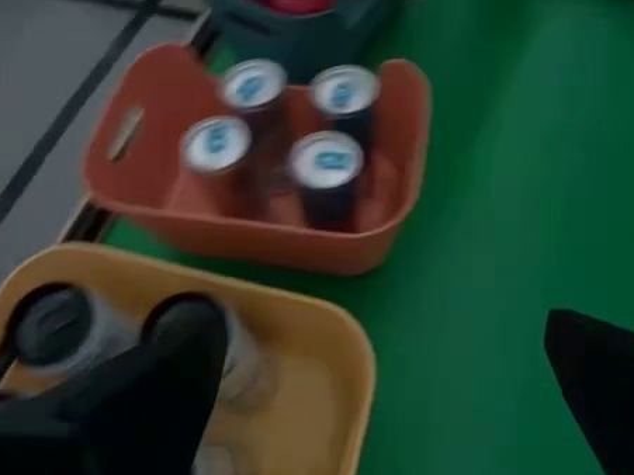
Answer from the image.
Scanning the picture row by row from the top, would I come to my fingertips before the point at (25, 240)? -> No
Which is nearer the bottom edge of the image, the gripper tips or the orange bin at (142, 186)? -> The gripper tips
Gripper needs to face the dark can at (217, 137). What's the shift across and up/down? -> Left 4.4 in / up 0.7 in
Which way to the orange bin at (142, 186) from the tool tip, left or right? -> Left
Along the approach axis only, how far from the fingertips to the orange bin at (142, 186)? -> 13.6 in
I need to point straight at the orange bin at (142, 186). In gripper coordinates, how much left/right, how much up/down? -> Left 8.1 in / down 1.4 in
